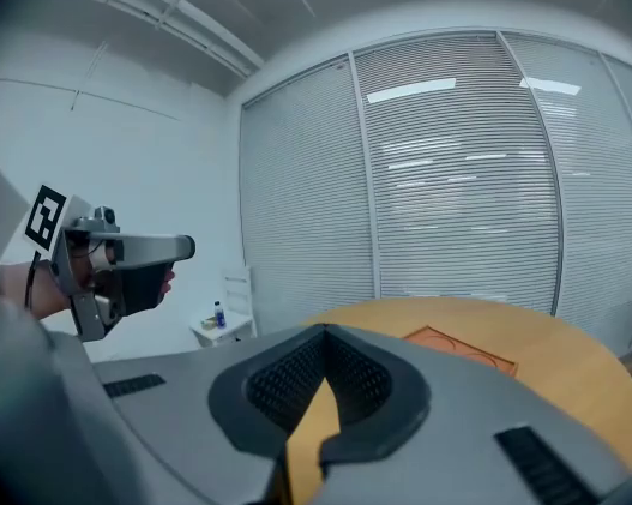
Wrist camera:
[request] I'm trying to tell which is farther from the camera, pixel x=387, y=142 or the box at x=459, y=350.
[reply] pixel x=387, y=142
[request] I'm trying to tell which is farther from the camera, pixel x=228, y=179 or pixel x=404, y=216.
[reply] pixel x=228, y=179
[request] I'm trying to tell which is farther from the camera, pixel x=332, y=78 or pixel x=222, y=102.
[reply] pixel x=222, y=102
[request] How far is it from pixel x=387, y=142 over to the box at x=459, y=350, in meters? Number only.
[reply] 1.048
[request] Based on this photo, what's the distance between pixel x=222, y=102 and pixel x=332, y=78, in meters? Number only.
[reply] 1.329
